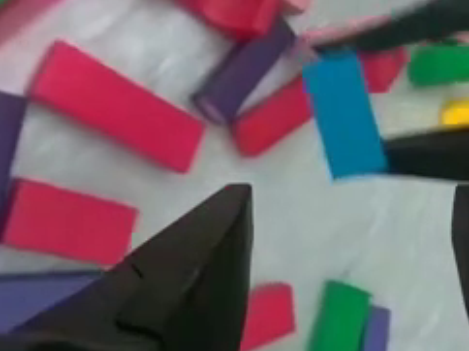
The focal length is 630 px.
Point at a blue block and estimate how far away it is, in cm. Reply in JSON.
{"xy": [334, 78], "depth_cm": 15.5}
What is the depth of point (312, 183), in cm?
41.2
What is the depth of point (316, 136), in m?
0.414
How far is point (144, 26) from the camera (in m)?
0.337
